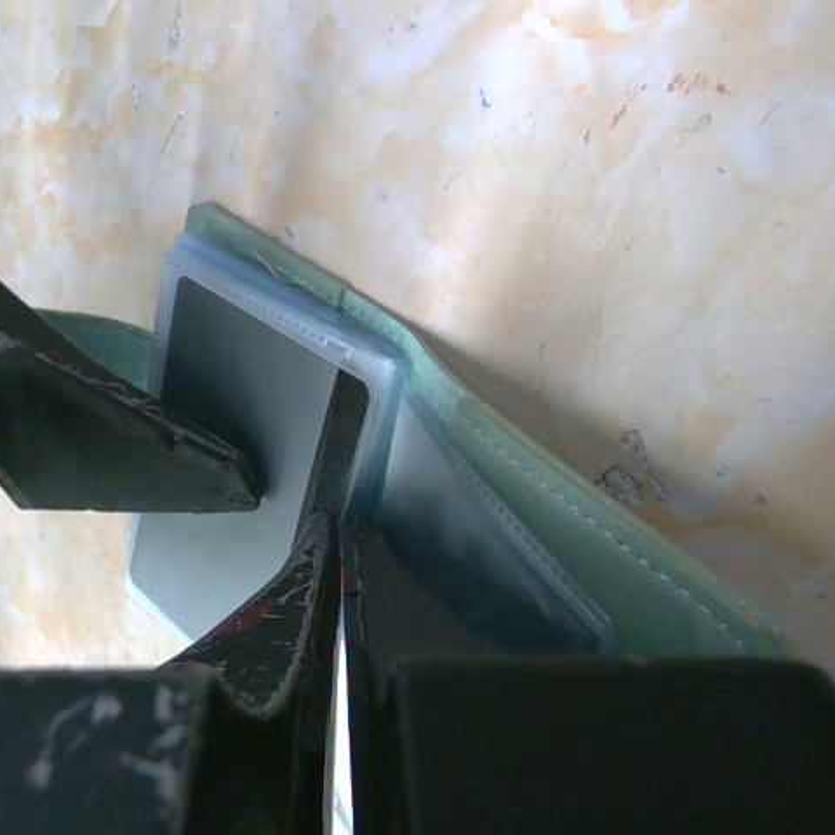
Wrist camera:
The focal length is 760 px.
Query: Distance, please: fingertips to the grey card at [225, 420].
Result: 38 millimeters
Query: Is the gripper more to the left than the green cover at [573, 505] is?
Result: yes
